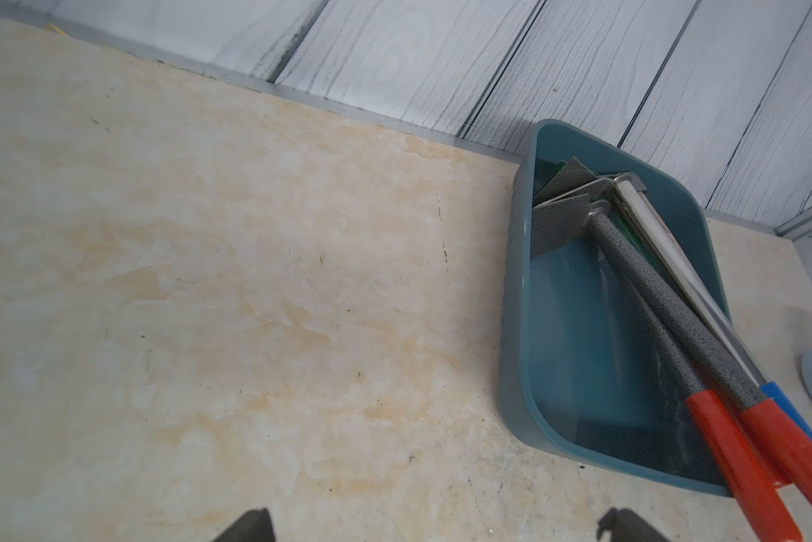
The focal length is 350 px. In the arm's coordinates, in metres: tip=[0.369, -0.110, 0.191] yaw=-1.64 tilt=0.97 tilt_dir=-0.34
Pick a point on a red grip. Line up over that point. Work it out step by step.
Red grip: pixel (743, 467)
Spot straight below the gripper: (340, 510)
Gap right in the image ≈ 0.279 m
Gap up in the image ≈ 0.025 m
Image right, in the arm's axes = (cos(yaw), sin(yaw)) = (cos(-1.64), sin(-1.64)) = (-0.069, -0.998)
Image up, in the arm's axes = (-sin(yaw), cos(yaw)) = (0.998, -0.069)
Move = gap right * image right + gap up * image up = 0.279 * (-0.069, -0.998) + 0.025 * (0.998, -0.069) = (0.006, -0.280) m
Goal = tip + move = (0.369, -0.110) + (0.006, -0.280) = (0.375, -0.390) m
Distance to move = sqrt(0.006^2 + (-0.280)^2) = 0.280 m
Lined up to begin with (within 0.02 m)? 0.280 >= 0.02, so no
